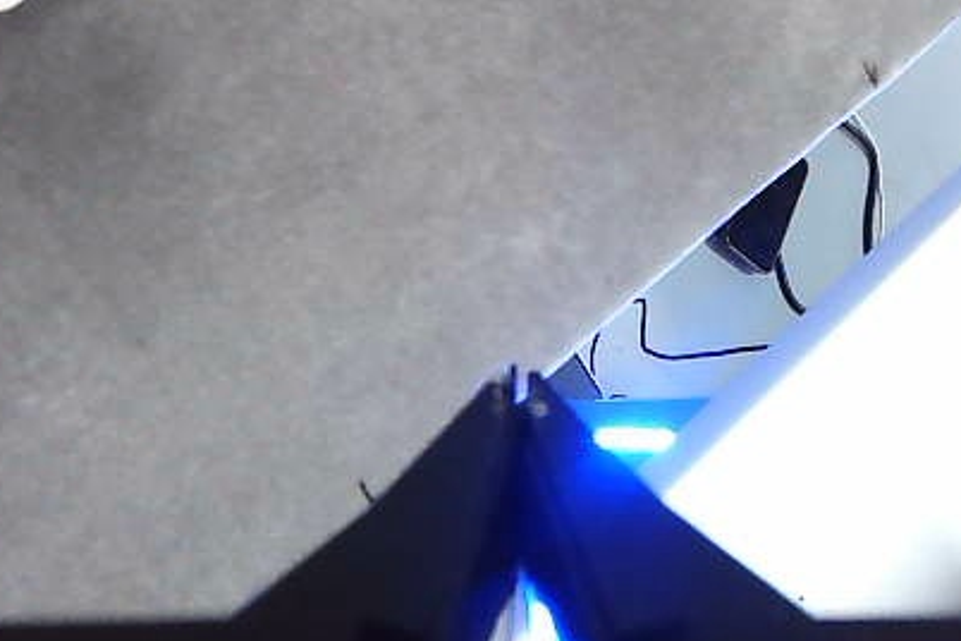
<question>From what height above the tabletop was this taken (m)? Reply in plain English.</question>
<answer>The camera is at 0.270 metres.</answer>
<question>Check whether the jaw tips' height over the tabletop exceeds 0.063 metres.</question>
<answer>Yes.</answer>
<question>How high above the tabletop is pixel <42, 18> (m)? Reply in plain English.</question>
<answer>It's 0.000 metres up.</answer>
